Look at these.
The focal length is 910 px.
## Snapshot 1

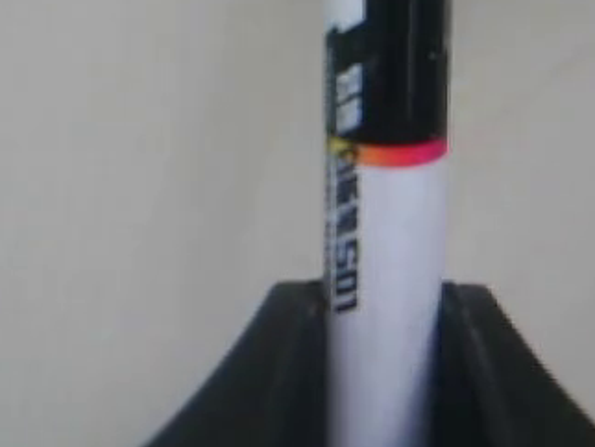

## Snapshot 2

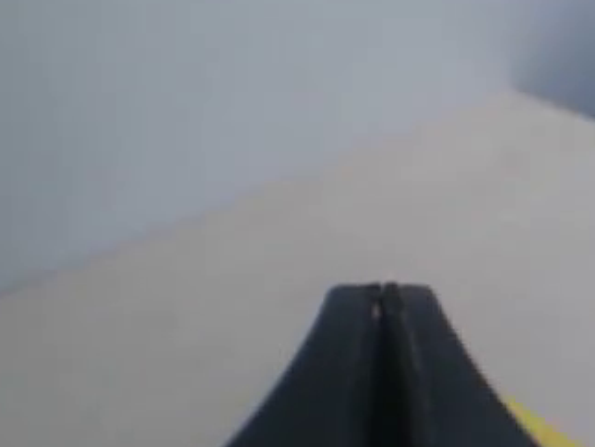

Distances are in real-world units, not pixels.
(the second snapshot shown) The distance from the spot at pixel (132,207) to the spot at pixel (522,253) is 307 mm.
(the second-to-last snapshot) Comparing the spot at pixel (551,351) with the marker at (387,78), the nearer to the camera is the marker at (387,78).
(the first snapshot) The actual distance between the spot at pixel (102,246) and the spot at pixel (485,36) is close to 123 mm.
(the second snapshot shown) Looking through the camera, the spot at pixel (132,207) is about 714 mm away.
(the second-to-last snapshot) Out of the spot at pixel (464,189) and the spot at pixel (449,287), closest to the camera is the spot at pixel (449,287).
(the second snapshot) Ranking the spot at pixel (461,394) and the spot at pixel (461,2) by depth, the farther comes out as the spot at pixel (461,2).
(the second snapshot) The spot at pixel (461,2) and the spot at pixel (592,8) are 229 mm apart.
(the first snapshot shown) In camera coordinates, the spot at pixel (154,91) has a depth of 216 mm.
